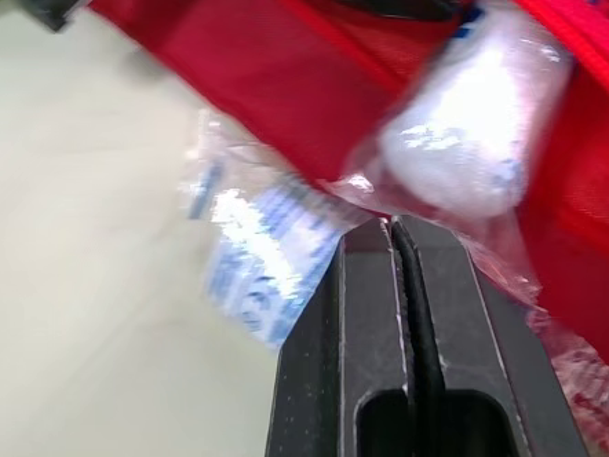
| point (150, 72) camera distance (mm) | 156 |
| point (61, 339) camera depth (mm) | 131 |
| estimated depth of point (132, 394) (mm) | 125 |
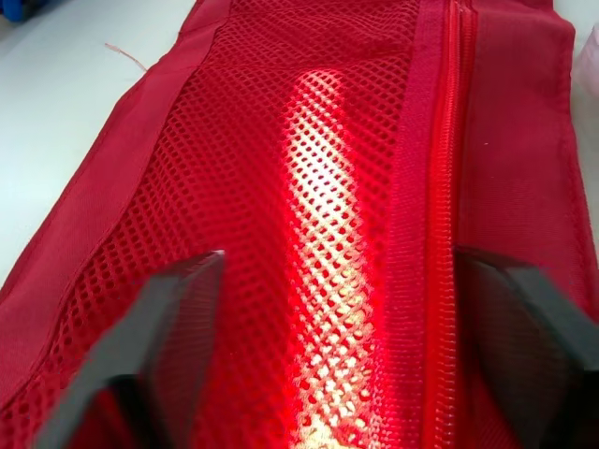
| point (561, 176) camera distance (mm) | 108 |
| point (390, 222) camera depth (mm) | 96 |
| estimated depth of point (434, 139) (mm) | 105 |
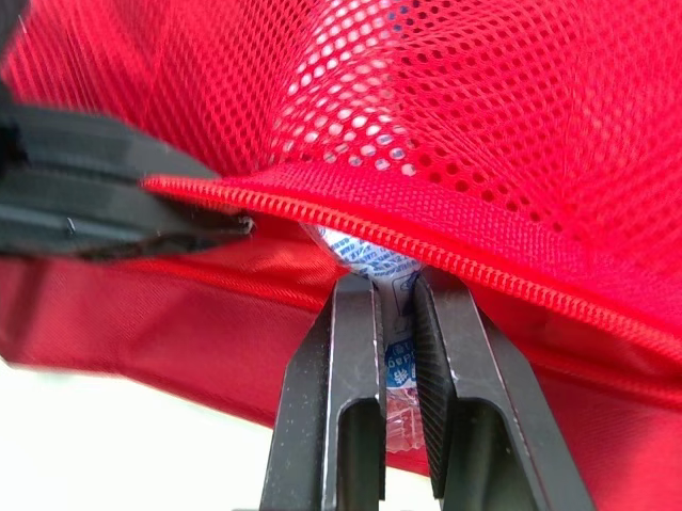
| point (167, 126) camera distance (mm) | 141 |
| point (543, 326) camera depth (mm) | 103 |
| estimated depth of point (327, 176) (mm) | 80 |
